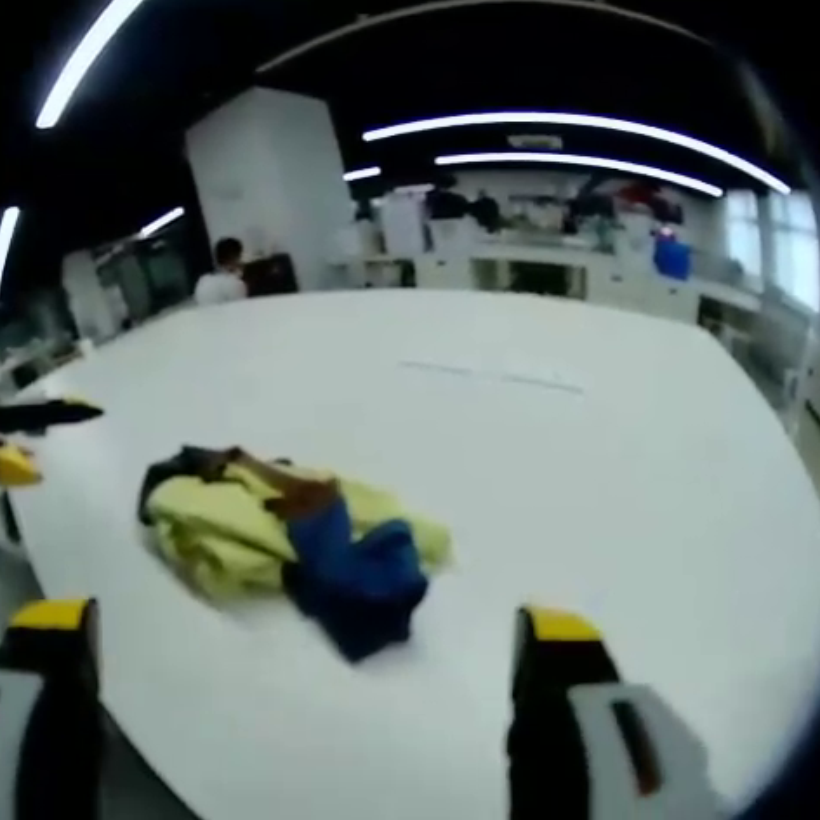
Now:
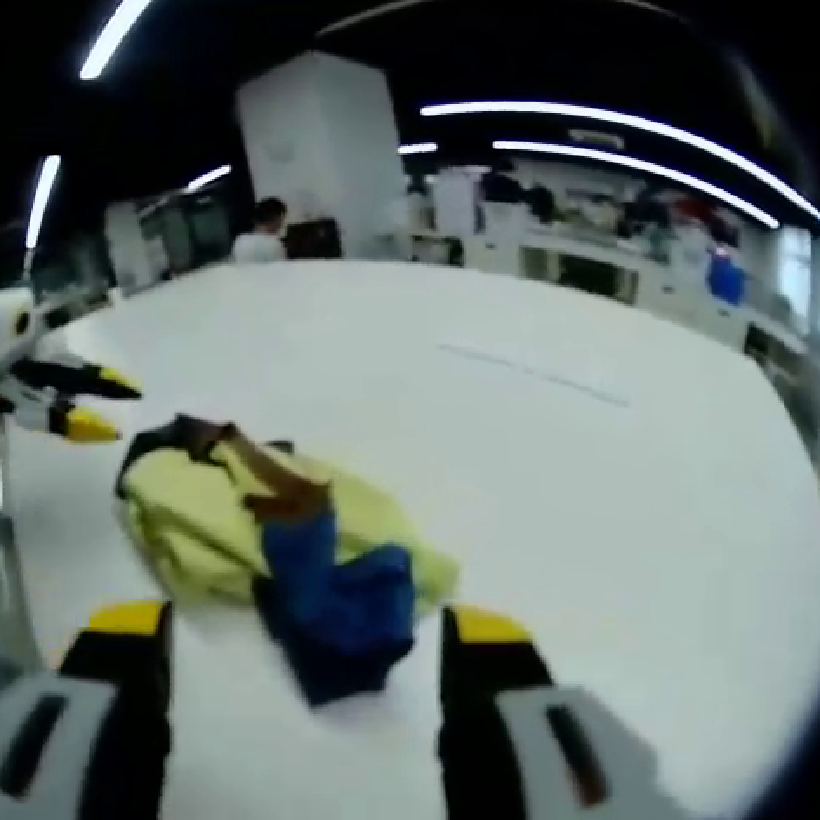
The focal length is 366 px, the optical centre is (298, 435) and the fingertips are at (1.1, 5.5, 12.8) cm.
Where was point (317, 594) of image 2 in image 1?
[339, 568]
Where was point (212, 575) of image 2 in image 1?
[247, 569]
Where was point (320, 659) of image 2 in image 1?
[350, 622]
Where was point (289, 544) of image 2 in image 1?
[308, 532]
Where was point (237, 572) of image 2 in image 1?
[267, 563]
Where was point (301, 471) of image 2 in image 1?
[306, 476]
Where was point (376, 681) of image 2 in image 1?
[401, 630]
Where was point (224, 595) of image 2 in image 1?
[258, 585]
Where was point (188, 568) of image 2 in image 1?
[227, 566]
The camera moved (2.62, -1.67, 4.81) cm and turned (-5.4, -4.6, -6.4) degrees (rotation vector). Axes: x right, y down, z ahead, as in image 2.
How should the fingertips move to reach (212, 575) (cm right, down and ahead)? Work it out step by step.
Match in image 1: (247, 569)
Lens distortion: small
Corrected for the turn = (247, 569) rotated by (5.4, 4.6, 6.4) degrees = (266, 526)
Parallax in x = 266 - 212 = 54 px
Pixels from centre = 266 - 298 = -32 px
Depth = (focal length * move right - pixels from centre * move ahead) / parallax = (366 * 2.62 - (-32) * 4.81) / 54 = (958.92 - (-153.92)) / 54 = 1112.84 / 54 = 20.6 cm
Right of the camera ≈ -5.2 cm
Down from the camera ≈ 8.5 cm
From the fingertips = (right, down, depth) - fingertips = (-5.2, 8.5, 20.6) - (1.1, 5.5, 12.8) = (-6.3, 3.0, 7.8) cm
Would the fingertips close on that exact spot? no
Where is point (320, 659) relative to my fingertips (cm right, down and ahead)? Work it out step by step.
Match in image 1: (350, 622)
Lens distortion: too large to triangulate
Estimated depth ≈ 15.0 cm
Right of the camera ≈ 1.0 cm
Down from the camera ≈ 10.6 cm
From the fingertips = (right, down, depth) - fingertips = (1.0, 10.6, 15.0) - (1.1, 5.5, 12.8) = (-0.1, 5.1, 2.2) cm
Would the fingertips close on that exact spot? no
